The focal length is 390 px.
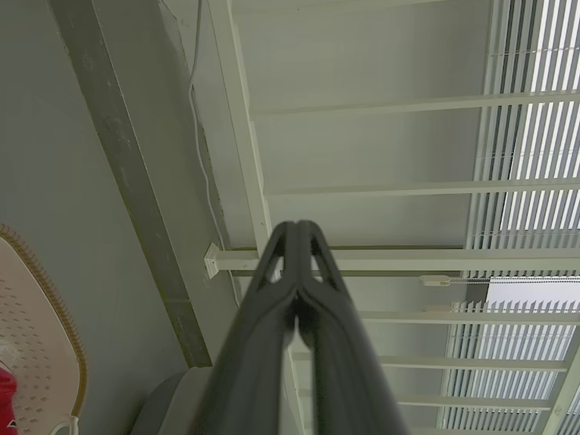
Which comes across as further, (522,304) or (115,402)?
(522,304)

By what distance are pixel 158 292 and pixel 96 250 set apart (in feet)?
0.804

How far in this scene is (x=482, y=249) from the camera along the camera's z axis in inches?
36.34

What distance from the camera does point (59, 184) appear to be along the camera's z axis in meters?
0.594

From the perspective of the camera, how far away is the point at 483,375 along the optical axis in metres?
1.179

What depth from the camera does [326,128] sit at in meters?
1.019

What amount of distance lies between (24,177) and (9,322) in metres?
0.210

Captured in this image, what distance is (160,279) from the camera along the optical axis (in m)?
0.871

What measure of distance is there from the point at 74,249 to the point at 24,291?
0.741 ft

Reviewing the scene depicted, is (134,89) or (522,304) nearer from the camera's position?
(134,89)

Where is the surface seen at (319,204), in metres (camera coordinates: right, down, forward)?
(0.083, -0.039, 1.111)

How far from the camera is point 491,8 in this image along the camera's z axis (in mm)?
765

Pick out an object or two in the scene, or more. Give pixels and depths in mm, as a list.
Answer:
- basket [51,302]: 420 mm

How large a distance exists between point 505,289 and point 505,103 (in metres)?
0.511

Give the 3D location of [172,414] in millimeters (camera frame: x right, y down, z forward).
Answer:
(-220, 367, 706)

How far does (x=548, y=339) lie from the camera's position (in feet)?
3.564

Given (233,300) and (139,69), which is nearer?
(139,69)

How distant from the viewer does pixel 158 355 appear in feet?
2.898
